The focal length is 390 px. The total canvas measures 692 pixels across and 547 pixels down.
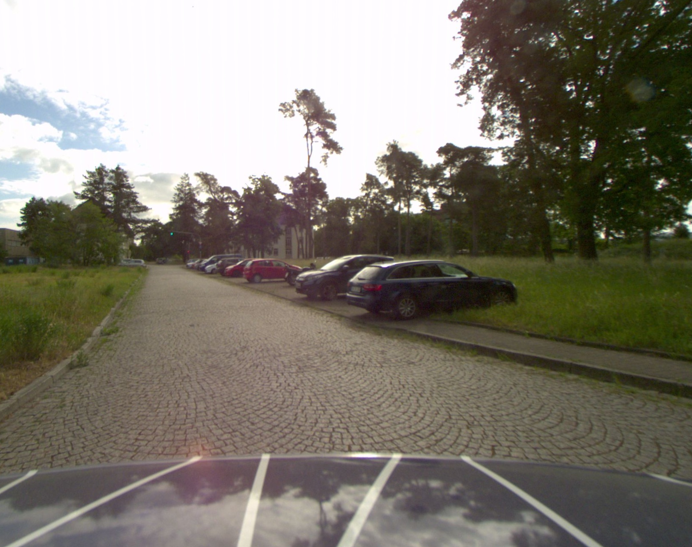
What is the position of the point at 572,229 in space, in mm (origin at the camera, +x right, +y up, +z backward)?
(17367, 3603, -35364)

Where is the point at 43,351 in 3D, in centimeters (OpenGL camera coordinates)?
(-442, -115, -494)

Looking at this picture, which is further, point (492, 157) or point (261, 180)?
point (261, 180)

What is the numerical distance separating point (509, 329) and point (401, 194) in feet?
194

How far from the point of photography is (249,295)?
1638cm

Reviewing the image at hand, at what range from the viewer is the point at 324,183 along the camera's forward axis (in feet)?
240

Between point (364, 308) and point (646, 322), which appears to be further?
point (364, 308)

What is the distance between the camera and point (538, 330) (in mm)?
8259

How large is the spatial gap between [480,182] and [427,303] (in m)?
58.0

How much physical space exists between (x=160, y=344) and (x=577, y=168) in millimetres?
31788

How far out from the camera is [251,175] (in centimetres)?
7473

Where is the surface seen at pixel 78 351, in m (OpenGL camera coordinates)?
(-4.77, -1.41, -6.15)

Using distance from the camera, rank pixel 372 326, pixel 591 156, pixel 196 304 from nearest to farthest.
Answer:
pixel 372 326, pixel 196 304, pixel 591 156

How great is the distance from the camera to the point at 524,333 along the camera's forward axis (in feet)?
26.9

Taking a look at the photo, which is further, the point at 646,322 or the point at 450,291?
the point at 450,291

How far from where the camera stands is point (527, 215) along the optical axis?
2912cm

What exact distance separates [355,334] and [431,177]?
62.4 meters

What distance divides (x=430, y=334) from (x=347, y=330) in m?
1.89

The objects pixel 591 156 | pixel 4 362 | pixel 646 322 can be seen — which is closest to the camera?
pixel 4 362

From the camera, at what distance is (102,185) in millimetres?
70047

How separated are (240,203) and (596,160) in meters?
47.2

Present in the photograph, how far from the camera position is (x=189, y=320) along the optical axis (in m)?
9.94

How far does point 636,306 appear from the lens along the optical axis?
334 inches
